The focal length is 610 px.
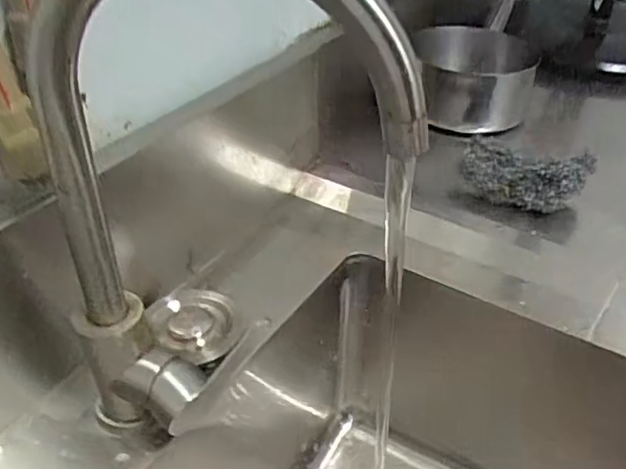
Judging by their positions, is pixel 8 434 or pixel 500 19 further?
pixel 500 19

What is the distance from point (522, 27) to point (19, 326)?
2.982 feet

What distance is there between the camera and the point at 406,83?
0.286 m

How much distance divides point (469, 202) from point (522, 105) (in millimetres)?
383

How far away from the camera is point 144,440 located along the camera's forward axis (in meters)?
0.443

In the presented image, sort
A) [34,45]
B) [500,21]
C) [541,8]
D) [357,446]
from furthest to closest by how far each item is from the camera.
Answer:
[500,21], [541,8], [357,446], [34,45]

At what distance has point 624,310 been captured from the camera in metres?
0.535

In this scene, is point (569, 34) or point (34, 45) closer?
point (34, 45)

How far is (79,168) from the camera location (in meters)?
0.343

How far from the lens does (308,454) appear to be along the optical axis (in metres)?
0.729

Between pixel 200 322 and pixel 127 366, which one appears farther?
pixel 200 322

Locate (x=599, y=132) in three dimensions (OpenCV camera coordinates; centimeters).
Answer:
(45.5, -16.2, 93.7)

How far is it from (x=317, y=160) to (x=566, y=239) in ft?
0.952

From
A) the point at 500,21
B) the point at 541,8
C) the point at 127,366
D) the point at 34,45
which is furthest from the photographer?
the point at 500,21

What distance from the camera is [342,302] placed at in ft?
2.161

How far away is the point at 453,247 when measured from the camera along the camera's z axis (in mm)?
613

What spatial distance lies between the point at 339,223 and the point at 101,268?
1.032ft

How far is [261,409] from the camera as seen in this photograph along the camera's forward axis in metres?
0.774

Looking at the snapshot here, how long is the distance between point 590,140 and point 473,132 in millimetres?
262

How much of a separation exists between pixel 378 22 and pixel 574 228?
1.479 ft

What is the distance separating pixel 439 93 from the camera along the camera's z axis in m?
0.902

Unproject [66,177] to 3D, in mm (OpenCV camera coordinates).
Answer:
(-131, -30, 345)

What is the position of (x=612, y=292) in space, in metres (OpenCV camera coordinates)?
(0.282, 0.055, 0.550)
